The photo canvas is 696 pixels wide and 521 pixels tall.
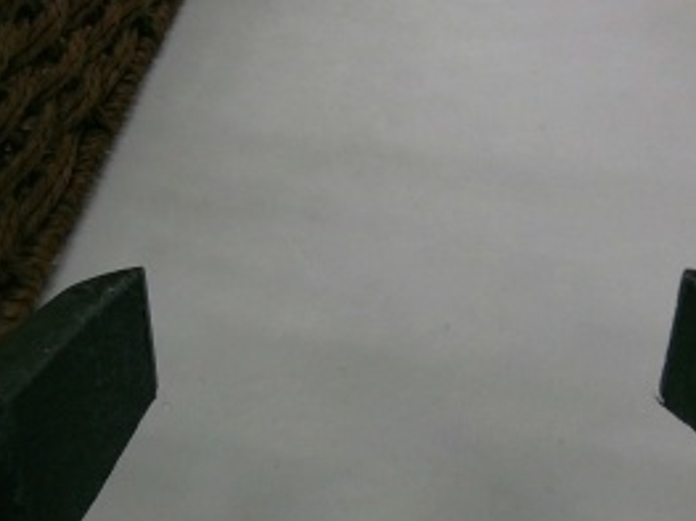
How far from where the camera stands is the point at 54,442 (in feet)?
0.217

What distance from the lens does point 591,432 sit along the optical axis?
0.139 m

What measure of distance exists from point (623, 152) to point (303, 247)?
0.112m

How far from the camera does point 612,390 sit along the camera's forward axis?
0.475 ft

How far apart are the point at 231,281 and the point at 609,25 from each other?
183 mm

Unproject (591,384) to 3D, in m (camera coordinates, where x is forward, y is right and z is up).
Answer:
(0.146, 0.062, -0.032)

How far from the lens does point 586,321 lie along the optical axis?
155 millimetres

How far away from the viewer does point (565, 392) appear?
0.144 metres

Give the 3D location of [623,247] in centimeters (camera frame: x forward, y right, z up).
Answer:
(16.9, 8.2, 0.4)

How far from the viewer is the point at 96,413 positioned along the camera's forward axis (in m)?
0.075

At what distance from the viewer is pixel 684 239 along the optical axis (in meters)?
0.171

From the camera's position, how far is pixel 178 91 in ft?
0.649

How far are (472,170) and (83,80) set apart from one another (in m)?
0.118

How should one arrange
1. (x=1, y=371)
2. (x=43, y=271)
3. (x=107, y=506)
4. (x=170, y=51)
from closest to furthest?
(x=1, y=371), (x=107, y=506), (x=43, y=271), (x=170, y=51)

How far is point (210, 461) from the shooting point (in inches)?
5.24

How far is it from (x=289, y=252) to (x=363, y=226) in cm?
2.3

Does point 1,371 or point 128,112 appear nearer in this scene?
point 1,371

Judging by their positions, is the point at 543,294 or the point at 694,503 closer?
the point at 694,503

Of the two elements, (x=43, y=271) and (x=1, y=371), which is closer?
(x=1, y=371)

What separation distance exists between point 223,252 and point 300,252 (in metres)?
0.022

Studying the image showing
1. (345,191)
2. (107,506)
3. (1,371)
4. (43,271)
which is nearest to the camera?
(1,371)

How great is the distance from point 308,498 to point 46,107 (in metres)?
0.116

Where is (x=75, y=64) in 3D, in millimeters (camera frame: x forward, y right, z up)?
(154, -73, 53)
